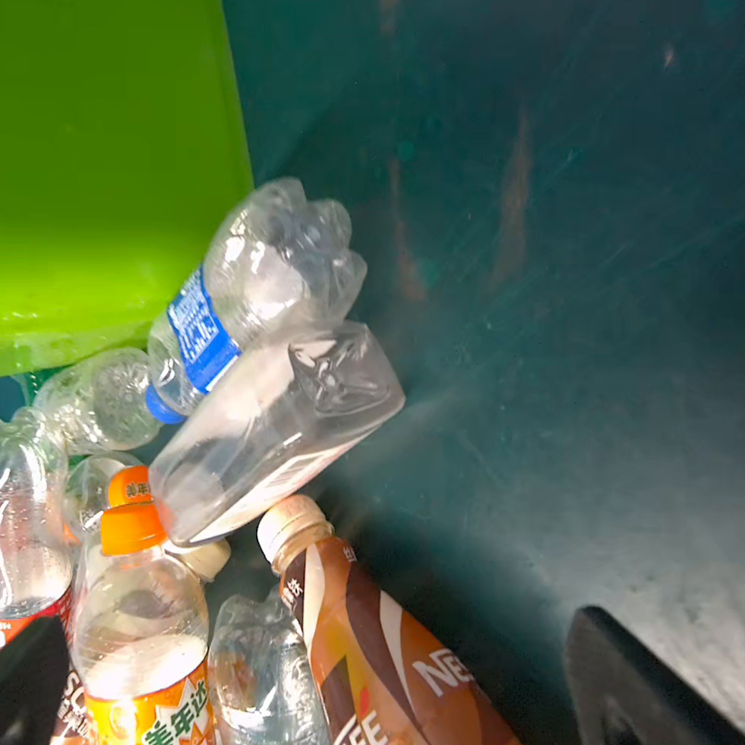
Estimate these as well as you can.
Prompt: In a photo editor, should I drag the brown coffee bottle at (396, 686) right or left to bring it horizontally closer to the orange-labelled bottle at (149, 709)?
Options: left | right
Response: left

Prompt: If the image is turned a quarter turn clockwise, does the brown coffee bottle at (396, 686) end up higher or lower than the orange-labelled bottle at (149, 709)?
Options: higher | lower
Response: lower

